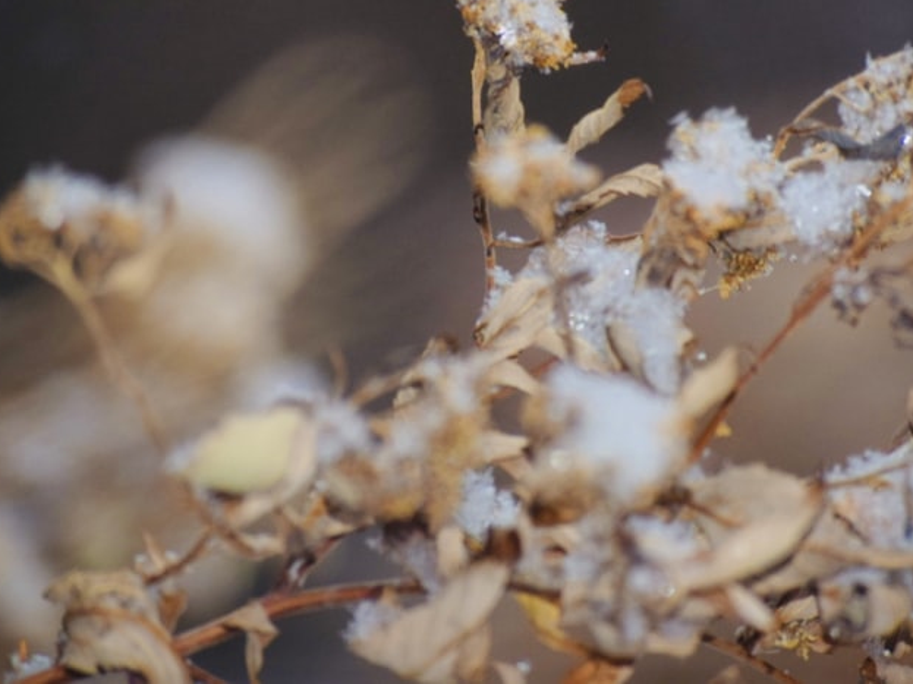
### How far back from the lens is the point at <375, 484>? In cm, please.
14.6 cm

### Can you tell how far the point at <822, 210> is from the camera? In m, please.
0.170 m

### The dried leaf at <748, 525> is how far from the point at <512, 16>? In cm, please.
7.4 cm

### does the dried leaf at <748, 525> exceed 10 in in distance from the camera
no

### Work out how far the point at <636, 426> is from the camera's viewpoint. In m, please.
0.138 m

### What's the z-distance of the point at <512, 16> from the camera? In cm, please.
18.2 cm

